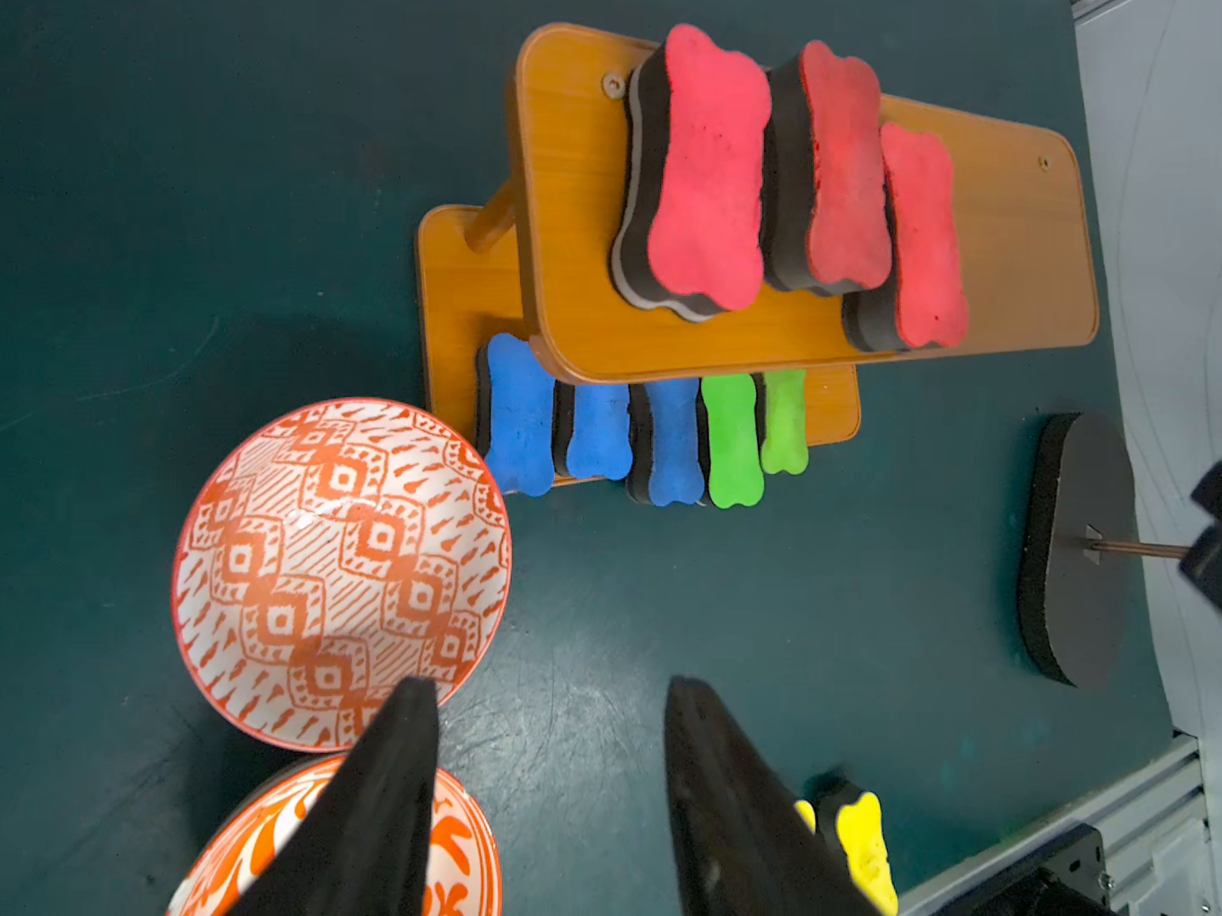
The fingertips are 18.6 cm off the tabletop.
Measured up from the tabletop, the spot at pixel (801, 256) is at 16.0 cm.
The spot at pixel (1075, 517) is 2.0 cm above the tabletop.
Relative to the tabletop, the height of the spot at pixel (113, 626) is 0.0 cm.
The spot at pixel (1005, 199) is 14.3 cm above the tabletop.
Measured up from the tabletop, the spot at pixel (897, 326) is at 16.1 cm.
